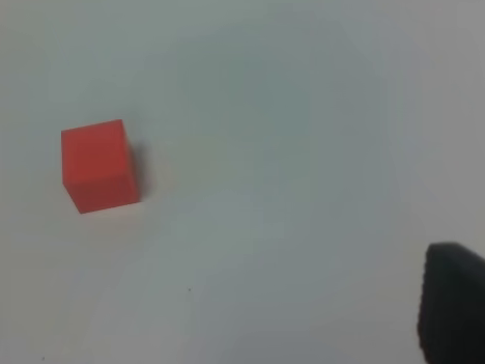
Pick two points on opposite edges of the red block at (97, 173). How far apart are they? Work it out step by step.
Physical size ≈ 5.4 cm
Edges: (88, 125), (105, 209)
Size in pixels = √((105 - 88)² + (209 - 125)²) = 86 px
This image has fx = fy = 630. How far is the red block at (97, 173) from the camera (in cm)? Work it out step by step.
Depth = focal length · physical size / size in pixels = 630 · 5.4 / 86 = 39.6 cm
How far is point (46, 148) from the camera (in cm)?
44.2
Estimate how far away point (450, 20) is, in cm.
48.1
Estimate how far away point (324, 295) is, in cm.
35.5
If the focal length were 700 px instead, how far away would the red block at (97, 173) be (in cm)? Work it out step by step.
Depth = focal length · physical size / size in pixels = 700 · 5.4 / 86 = 44.0 cm
